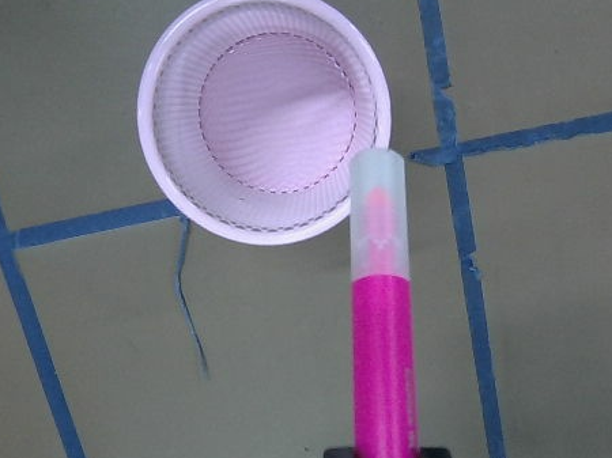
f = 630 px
Less than 7 in from the camera: is that where the point at (x=303, y=377) is?
Answer:
no
Which is closer to the camera if you compare the bright pink plastic pen located at (x=381, y=344) and the point at (x=79, y=377)?
Answer:
bright pink plastic pen located at (x=381, y=344)
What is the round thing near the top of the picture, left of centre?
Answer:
A pale pink bowl or basket
the depth at the point at (x=106, y=337) (inches)? Number only.
Answer:
13.7
Tell me the distance between the point at (x=163, y=137) and the bright pink plastic pen located at (x=381, y=344). I need it in inches. Number only.
Answer:
5.0
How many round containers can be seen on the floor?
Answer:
One
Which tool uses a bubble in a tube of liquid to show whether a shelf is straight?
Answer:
A spirit level
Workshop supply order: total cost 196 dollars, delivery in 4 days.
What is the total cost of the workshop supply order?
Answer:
196 dollars
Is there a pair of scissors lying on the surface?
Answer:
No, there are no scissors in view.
